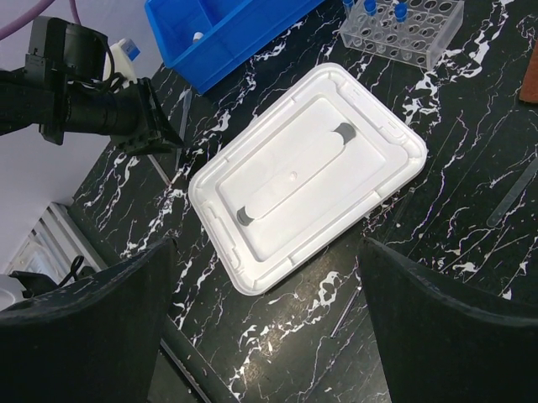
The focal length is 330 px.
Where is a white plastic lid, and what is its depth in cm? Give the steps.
Position in the image: (328, 153)
Edges: (213, 243), (383, 106)
Size in the image = √((383 − 213)² + (243 − 106)²) = 218 px
True size ≈ 29.3 cm
Depth = focal length × true size / size in the image = 330 × 29.3 / 218 = 44.4 cm
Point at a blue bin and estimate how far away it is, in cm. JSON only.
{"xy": [236, 27], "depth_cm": 50.0}
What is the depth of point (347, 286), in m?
0.388
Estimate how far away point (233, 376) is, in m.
0.418
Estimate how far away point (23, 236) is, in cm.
69.9
